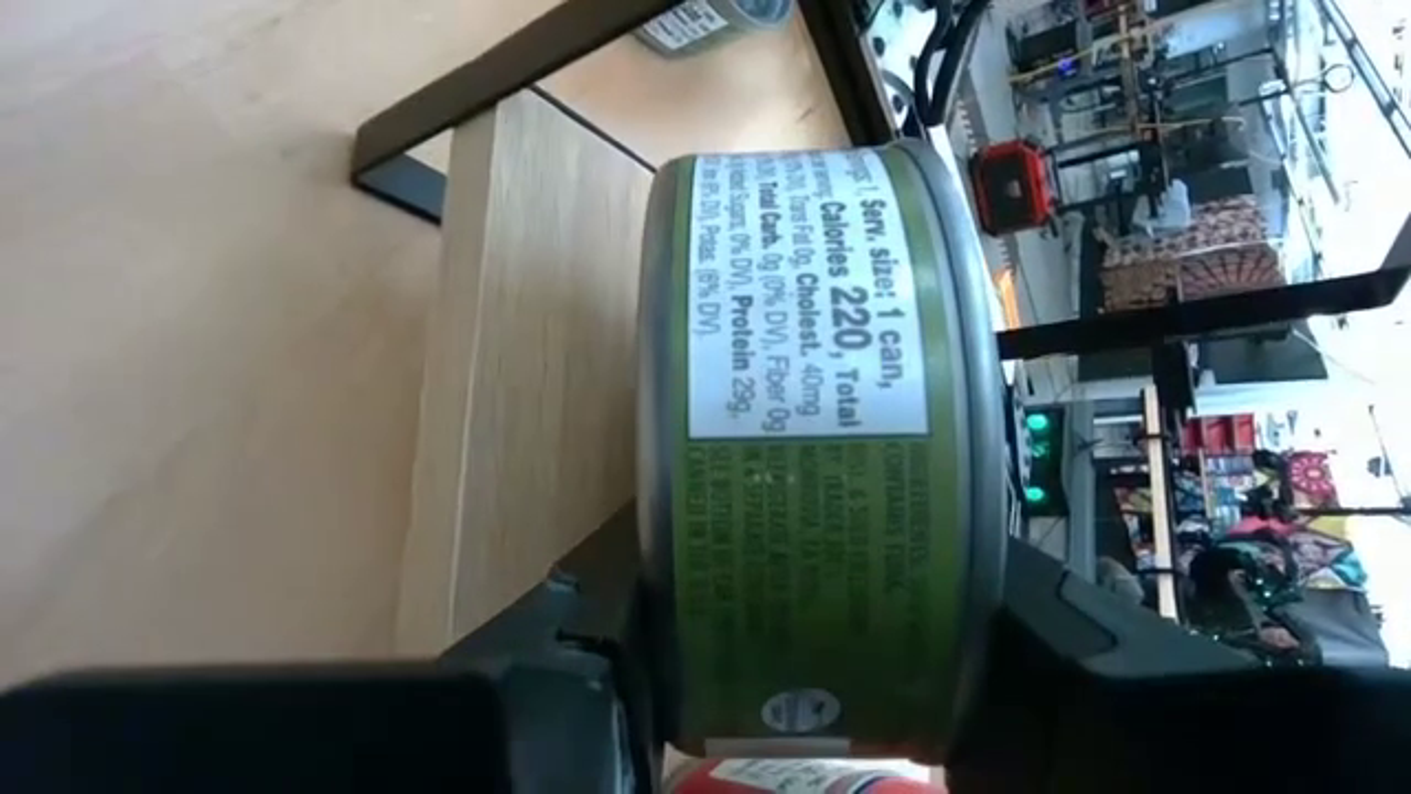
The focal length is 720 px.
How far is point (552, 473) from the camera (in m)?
0.119
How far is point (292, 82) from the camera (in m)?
0.134
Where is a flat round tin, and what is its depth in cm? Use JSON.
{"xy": [816, 442], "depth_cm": 6.6}
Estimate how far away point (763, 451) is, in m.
0.066
